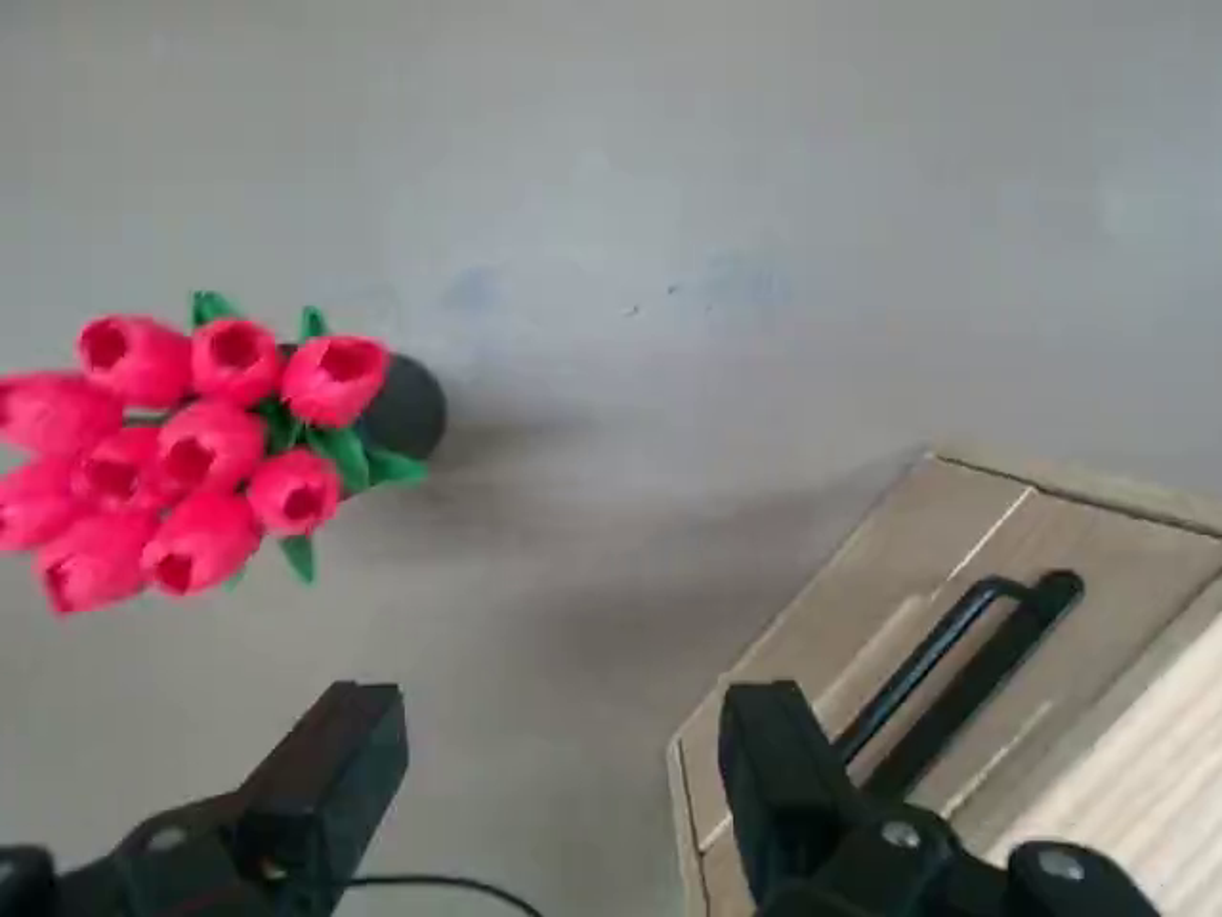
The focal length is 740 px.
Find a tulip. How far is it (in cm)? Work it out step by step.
Location: (138, 358)
Edges: (134, 316), (134, 404)
Size in pixels = 404 − 316 = 88 px
Actual size ≈ 3.1 cm
Distance = focal length × actual size ÷ size in pixels = 740 × 3.1 ÷ 88 = 26.1 cm
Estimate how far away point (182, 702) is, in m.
0.622
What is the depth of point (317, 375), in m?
0.268
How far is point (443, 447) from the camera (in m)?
0.594
